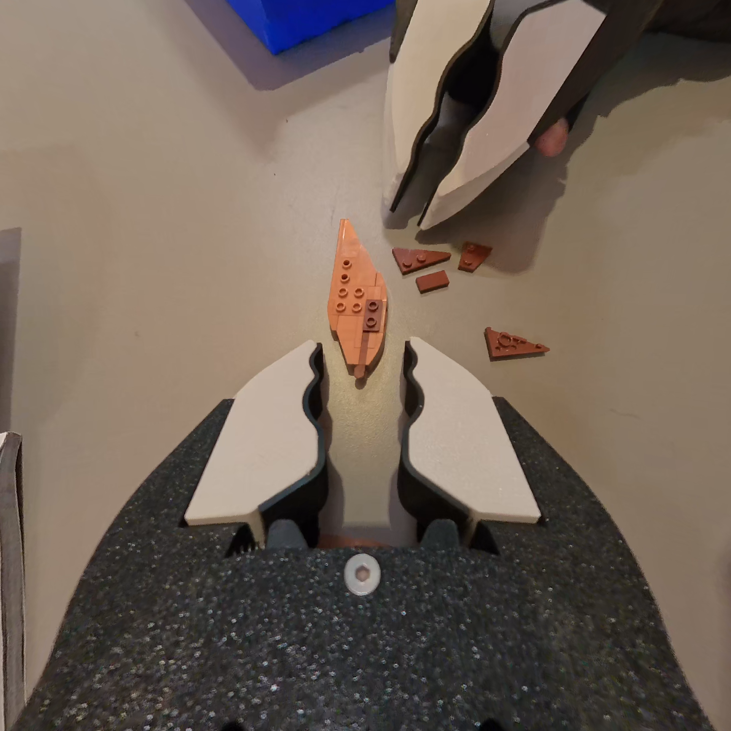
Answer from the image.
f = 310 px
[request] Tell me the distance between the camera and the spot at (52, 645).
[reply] around 11.9 centimetres
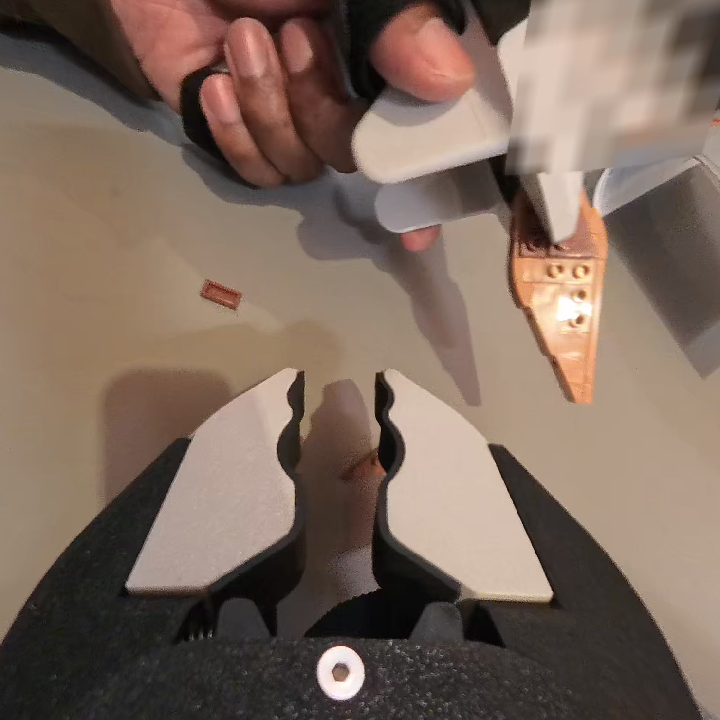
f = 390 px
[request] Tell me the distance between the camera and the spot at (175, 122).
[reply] around 20.2 centimetres
